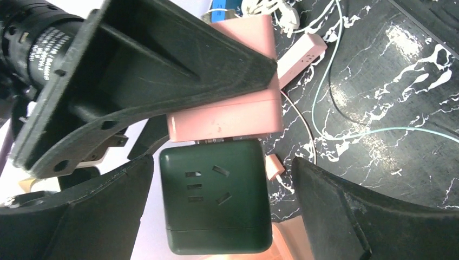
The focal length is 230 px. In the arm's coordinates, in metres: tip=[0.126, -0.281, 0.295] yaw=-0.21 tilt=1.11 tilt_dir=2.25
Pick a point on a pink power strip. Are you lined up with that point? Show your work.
Pink power strip: at (308, 48)
Going straight down, the gripper lands at: (410, 113)
Error right in the image ~ -0.138 m
Error up in the image ~ 0.084 m
Image right, in the arm's axes = (cos(yaw), sin(yaw)) = (cos(-0.21), sin(-0.21)) = (0.978, -0.208)
Image up, in the arm's axes = (-sin(yaw), cos(yaw)) = (0.208, 0.978)
Move = error right * image right + error up * image up = -0.138 * (0.978, -0.208) + 0.084 * (0.208, 0.978) = (-0.117, 0.111) m
Goal = tip + move = (0.126, -0.281) + (-0.117, 0.111) = (0.009, -0.170) m
Distance to move = sqrt((-0.117)**2 + 0.111**2) = 0.161 m
Lined up (within 0.02 m)? 0.161 >= 0.02, so no
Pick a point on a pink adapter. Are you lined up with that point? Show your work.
Pink adapter: at (246, 115)
Going straight down, the gripper lands at: (410, 113)
Error right in the image ~ 0.029 m (measured in the arm's xy plane; from this camera angle, the point appears left of the landing spot)
Error up in the image ~ 0.035 m
Image right, in the arm's axes = (cos(yaw), sin(yaw)) = (cos(-0.21), sin(-0.21)) = (0.978, -0.208)
Image up, in the arm's axes = (-sin(yaw), cos(yaw)) = (0.208, 0.978)
Move = error right * image right + error up * image up = 0.029 * (0.978, -0.208) + 0.035 * (0.208, 0.978) = (0.036, 0.028) m
Goal = tip + move = (0.126, -0.281) + (0.036, 0.028) = (0.162, -0.253) m
Distance to move = sqrt(0.036**2 + 0.028**2) = 0.046 m
Lined up (within 0.02 m)? 0.046 >= 0.02, so no
